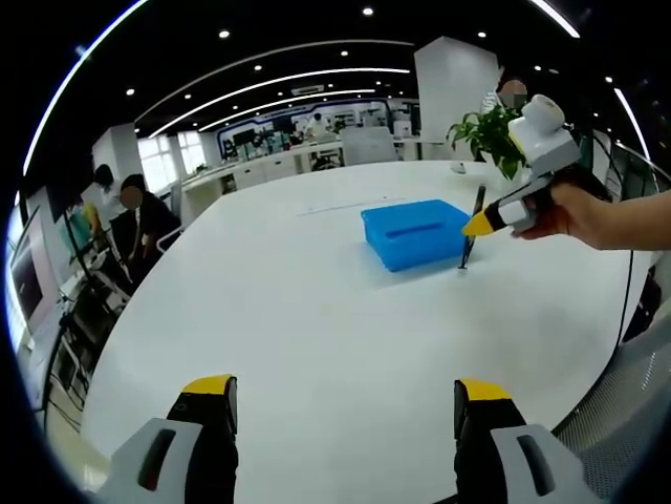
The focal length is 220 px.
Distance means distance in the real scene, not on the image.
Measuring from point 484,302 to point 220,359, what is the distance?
0.33 meters

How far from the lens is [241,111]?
4.03 meters

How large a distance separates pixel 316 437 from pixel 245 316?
7.20 inches

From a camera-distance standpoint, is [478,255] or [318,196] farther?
[318,196]

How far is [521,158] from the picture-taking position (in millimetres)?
444

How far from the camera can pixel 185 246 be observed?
0.51 metres

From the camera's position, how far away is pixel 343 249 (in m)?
0.37

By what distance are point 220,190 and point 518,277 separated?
3.89 meters

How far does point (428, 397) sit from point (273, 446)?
0.14 m

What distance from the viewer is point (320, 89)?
3880 mm

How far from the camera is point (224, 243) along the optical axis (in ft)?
1.53

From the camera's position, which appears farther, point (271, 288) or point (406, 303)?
point (271, 288)

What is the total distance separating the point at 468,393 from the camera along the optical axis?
0.261 feet

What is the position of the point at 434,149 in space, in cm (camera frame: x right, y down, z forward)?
(128.1, -176.8, 271.3)

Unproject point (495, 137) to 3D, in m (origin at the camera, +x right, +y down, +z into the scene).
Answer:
(0.454, -0.409, 0.472)

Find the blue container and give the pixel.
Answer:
[416,233]

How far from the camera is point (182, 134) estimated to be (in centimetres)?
357.5

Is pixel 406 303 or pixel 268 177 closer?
pixel 406 303
